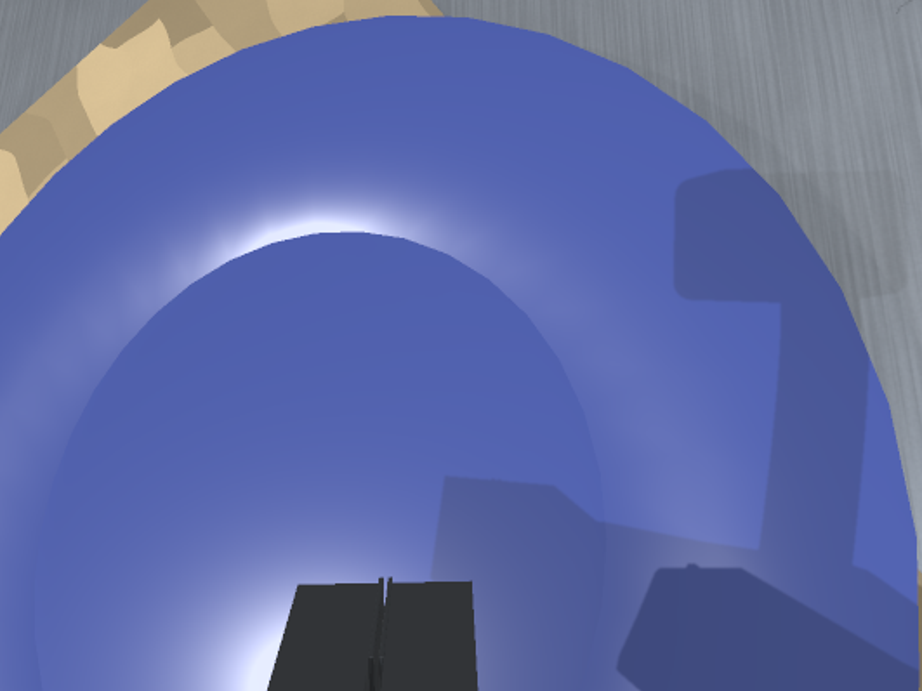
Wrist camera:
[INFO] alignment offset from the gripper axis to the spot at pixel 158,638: left by 6.1 centimetres, down by 4.8 centimetres
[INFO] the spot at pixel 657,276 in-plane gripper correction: right by 5.4 centimetres, up by 4.3 centimetres
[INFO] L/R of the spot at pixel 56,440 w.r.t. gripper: left
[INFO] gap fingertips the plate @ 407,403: 7.9 centimetres
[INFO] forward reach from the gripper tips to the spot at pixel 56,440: 11.4 centimetres
